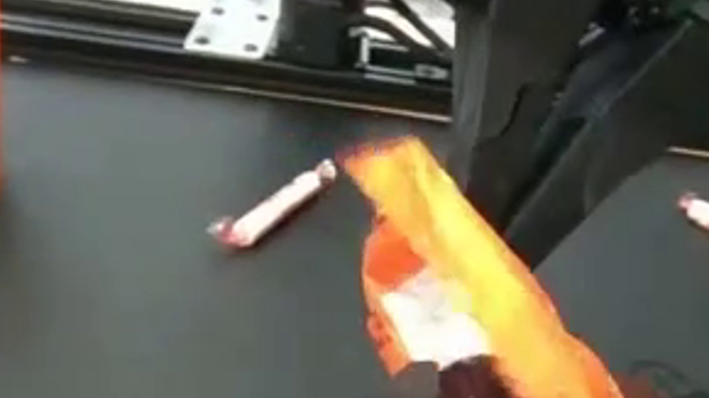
Operator: Camera-to-spot at 213,291 range?
A: 8.6 inches
B: 39.1 inches
C: 14.3 inches
D: 23.6 inches
Robot: C
Operator: Range to the spot at 240,260?
A: 27.4 inches
B: 4.6 inches
C: 15.1 inches
D: 8.3 inches
Robot: C
Operator: Can you estimate how far the spot at 240,260 is from the spot at 548,133?
A: 20.5 inches
B: 2.1 inches
C: 9.6 inches
D: 4.5 inches
Robot: C
Operator: the depth at the spot at 585,186?
A: 4.1 inches
B: 6.0 inches
C: 2.7 inches
D: 1.9 inches
Robot: B
Operator: How far into the scene is the spot at 548,133, counting from the camera?
A: 6.3 inches
B: 10.1 inches
Robot: A
Operator: Tell me the distance from the camera to the spot at 218,67.
A: 37.9 inches
B: 20.7 inches
Robot: B
Operator: Work out how far the spot at 221,201 is from the camera's viewpoint.
A: 5.9 inches
B: 27.9 inches
C: 16.7 inches
D: 9.9 inches
Robot: C
